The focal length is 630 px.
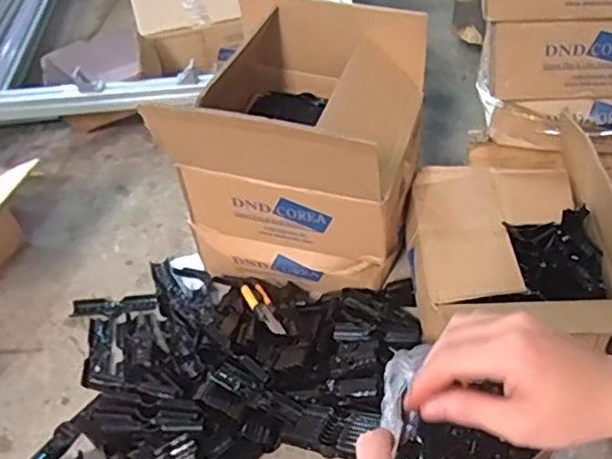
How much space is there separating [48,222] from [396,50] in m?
0.73

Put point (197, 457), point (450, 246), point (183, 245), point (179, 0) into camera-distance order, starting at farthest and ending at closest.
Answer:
point (179, 0), point (183, 245), point (450, 246), point (197, 457)

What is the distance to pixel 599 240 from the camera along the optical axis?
88.5 centimetres

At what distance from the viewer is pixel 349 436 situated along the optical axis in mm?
839

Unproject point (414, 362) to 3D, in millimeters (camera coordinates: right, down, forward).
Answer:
(140, 172, 794)

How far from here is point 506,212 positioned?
38.69 inches

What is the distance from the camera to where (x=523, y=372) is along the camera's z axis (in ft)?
1.18

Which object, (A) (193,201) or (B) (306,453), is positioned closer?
(B) (306,453)

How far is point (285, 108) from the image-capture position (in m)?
1.09

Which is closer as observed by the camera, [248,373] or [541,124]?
[248,373]

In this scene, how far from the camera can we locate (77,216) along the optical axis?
1291 millimetres

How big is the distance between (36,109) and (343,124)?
2.288 feet

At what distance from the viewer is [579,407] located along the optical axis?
0.36 metres

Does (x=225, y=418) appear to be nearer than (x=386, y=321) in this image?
Yes

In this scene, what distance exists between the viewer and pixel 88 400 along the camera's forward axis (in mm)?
976

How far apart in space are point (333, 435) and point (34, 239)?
705 millimetres

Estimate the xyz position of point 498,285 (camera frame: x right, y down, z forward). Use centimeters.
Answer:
(27.5, 8.0, 86.4)

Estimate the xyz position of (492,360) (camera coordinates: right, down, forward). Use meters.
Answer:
(0.113, 0.081, 0.368)

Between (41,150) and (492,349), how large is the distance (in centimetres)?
128.8

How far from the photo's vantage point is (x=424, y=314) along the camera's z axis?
0.89m

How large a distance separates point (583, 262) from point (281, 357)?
0.47 meters

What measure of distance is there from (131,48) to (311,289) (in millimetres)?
689

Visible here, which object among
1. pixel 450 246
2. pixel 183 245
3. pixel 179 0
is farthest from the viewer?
pixel 179 0
